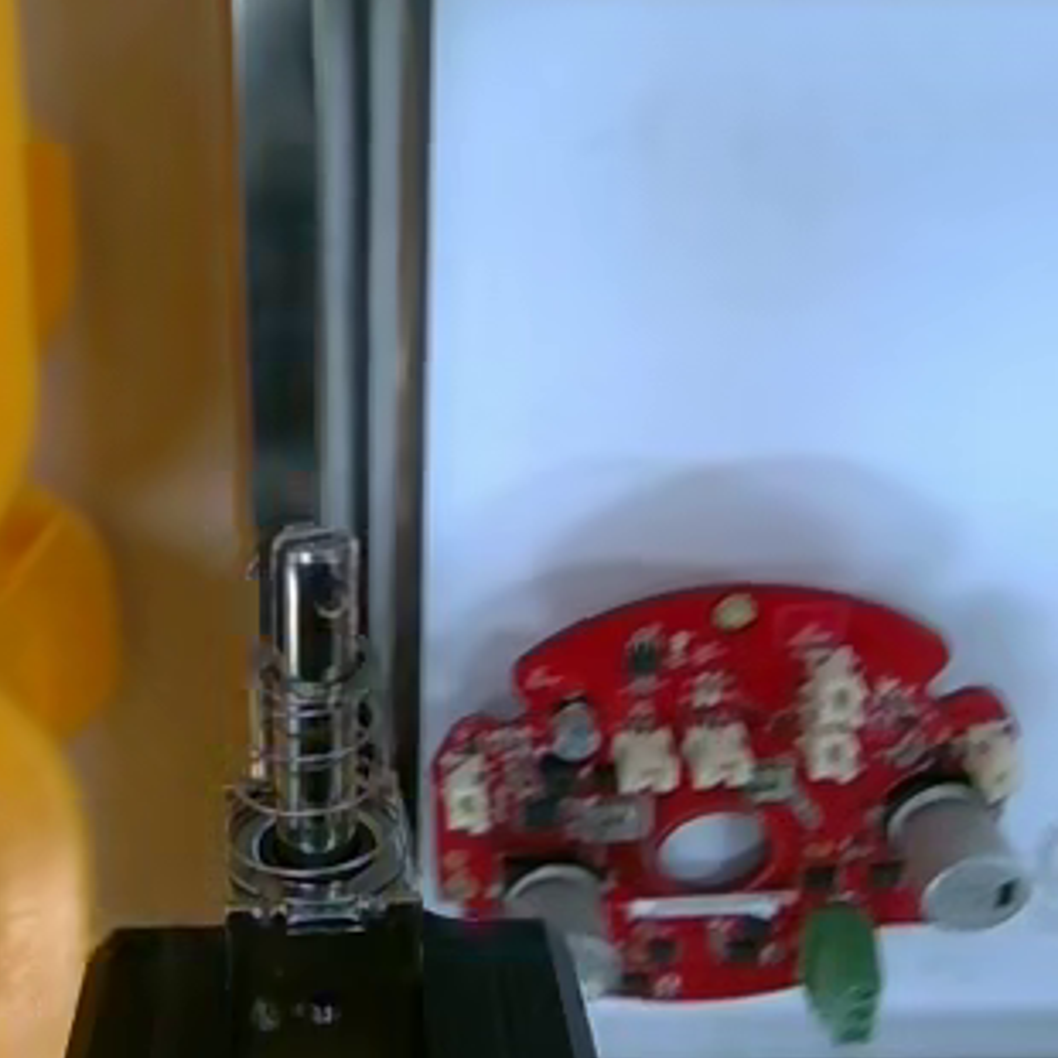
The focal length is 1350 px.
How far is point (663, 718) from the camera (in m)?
0.204
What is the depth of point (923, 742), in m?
0.207
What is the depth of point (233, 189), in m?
0.168
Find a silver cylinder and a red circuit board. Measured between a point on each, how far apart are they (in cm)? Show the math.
Silver cylinder: at (957, 858), depth: about 19.8 cm
Red circuit board: at (820, 721), depth: about 19.9 cm
Offset across the image: about 2.8 cm
Depth offset = 19.9 - 19.8 = 0.1 cm
Distance = sqrt(offset across the image^2 + depth offset^2) = sqrt(2.8^2 + 0.1^2) = 2.8 cm
